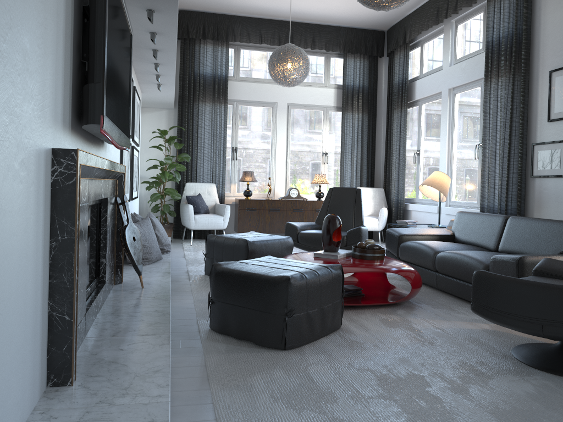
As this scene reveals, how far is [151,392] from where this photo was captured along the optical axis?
1.54m

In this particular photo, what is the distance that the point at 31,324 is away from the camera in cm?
136

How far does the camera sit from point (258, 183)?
742cm

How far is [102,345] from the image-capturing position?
1970 millimetres

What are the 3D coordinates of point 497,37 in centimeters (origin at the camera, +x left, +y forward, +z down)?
(-222, 501, -159)

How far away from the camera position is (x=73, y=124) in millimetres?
1875

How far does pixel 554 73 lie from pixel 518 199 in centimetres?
120

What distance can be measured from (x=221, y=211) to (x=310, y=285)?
4239 millimetres

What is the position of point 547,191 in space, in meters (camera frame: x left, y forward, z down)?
(-2.43, 4.44, 0.00)

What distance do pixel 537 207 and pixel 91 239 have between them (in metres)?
3.96

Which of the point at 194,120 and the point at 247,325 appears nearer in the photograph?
the point at 247,325

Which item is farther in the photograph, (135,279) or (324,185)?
(324,185)

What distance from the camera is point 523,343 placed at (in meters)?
2.61

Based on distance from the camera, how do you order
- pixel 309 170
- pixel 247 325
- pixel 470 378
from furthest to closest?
pixel 309 170 > pixel 247 325 > pixel 470 378

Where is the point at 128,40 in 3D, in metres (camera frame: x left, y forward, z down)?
(0.86, 2.76, -0.85)

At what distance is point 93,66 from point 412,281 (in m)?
2.39

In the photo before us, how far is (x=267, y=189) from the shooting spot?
7.45 meters

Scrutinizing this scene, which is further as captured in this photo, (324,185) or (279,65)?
(324,185)

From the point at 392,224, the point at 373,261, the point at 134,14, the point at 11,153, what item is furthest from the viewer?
the point at 392,224

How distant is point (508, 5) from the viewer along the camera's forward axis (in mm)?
4898

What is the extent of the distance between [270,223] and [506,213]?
322 cm

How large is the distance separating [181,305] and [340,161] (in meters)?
4.75

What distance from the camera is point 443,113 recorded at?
619 centimetres
